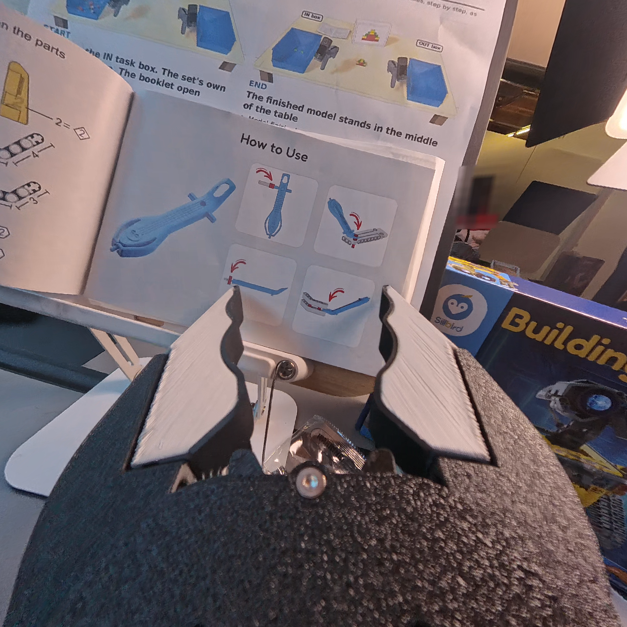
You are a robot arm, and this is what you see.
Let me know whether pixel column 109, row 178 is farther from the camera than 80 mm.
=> Yes.
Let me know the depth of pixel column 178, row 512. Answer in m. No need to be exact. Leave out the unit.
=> 0.05
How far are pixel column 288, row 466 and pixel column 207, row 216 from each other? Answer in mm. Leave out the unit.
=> 229
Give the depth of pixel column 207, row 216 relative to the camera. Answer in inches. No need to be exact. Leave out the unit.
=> 6
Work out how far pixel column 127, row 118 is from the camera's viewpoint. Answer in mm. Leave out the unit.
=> 154
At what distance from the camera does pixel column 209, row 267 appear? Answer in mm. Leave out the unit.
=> 156
